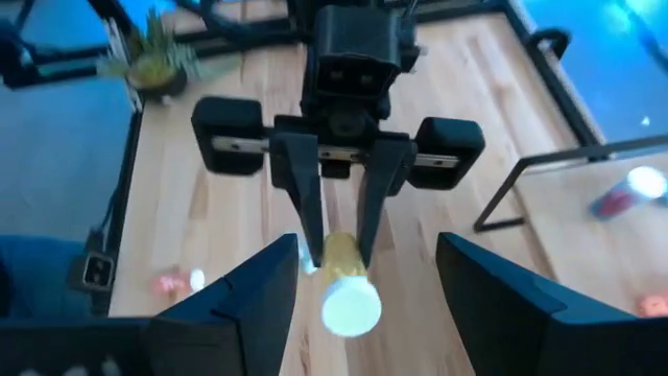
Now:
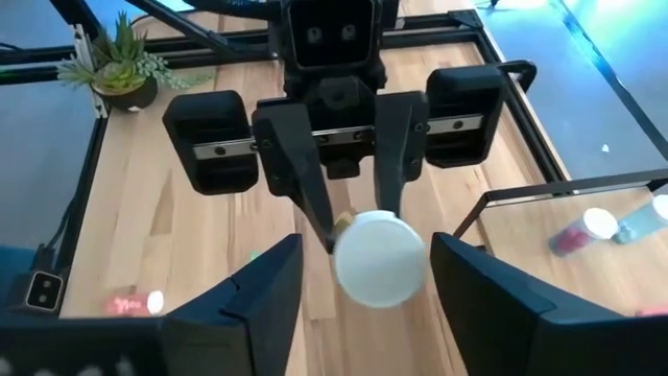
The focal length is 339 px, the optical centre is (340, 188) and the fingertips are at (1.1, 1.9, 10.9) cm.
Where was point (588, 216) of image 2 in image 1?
[632, 176]
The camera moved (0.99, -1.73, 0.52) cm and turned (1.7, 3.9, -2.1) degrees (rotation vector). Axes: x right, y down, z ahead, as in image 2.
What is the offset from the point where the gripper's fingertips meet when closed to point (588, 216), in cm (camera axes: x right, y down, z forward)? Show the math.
Match in image 1: (632, 176)
Lens distortion: small
Without the rotation = (632, 176) rotated by (-1.7, -3.9, 2.1) degrees = (594, 196)
Shift in y = 196 − 216 = -20 px
Pixels from centre = 196 − 188 = 8 px
Depth = (focal length × move down − pixels from centre × move ahead) ÷ shift = (339 × (-1.73) − 8 × 0.52) ÷ (-20) = (-586.47 − 4.16) ÷ (-20) = -590.63 ÷ (-20) = 29.5 cm
Right of the camera ≈ 21.8 cm
Down from the camera ≈ 2.5 cm
From the fingertips = (right, down, depth) − fingertips = (21.8, 2.5, 29.5) − (1.1, 1.9, 10.9) = (20.7, 0.6, 18.6) cm
Between the fingers? no
